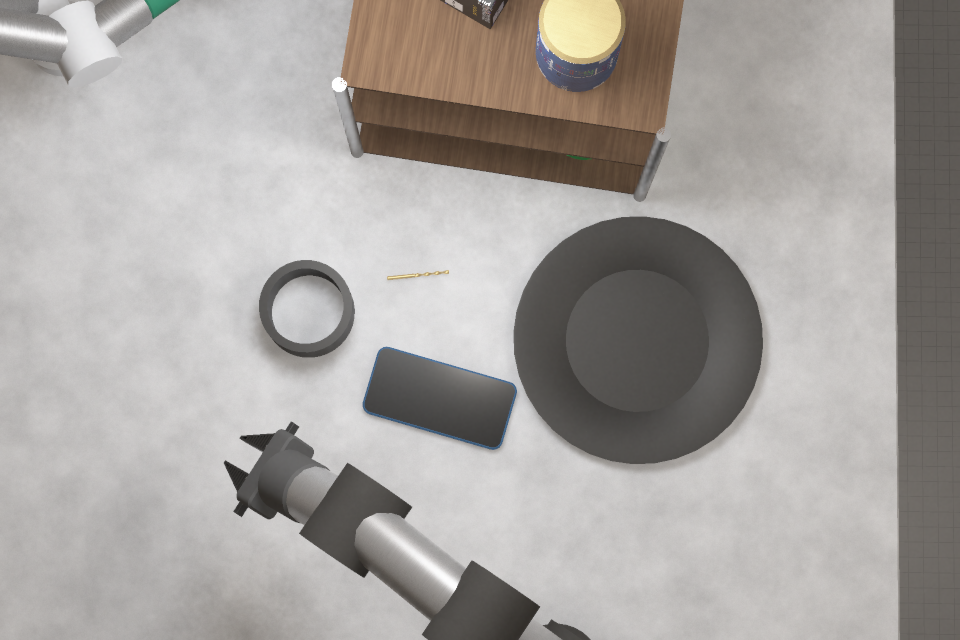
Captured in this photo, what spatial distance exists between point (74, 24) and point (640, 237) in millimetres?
604

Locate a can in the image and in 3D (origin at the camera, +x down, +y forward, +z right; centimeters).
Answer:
(579, 42), at (-23.5, 183.5, 8.4)

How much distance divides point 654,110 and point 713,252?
0.30 metres

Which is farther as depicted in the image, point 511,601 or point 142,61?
point 142,61

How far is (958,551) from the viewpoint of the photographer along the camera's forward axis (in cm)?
306.7

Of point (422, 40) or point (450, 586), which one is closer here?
point (450, 586)

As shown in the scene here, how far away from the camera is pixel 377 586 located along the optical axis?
217.3cm

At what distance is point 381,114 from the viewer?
208.5 cm

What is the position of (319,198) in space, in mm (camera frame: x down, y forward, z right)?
(-125, 2225, -165)

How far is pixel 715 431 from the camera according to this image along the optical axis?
218.0 cm

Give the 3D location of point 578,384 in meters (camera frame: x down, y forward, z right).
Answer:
(0.065, 2.195, 0.100)

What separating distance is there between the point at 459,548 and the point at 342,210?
1.199 feet

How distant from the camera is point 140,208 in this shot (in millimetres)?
2223

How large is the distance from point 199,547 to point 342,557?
14.66 inches

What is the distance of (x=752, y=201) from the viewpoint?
2.23 m

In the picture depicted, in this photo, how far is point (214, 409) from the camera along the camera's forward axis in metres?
2.20

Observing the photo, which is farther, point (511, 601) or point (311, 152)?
point (311, 152)

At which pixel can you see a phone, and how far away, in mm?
[439,398], 2190 mm

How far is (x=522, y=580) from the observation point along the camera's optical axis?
85.60 inches
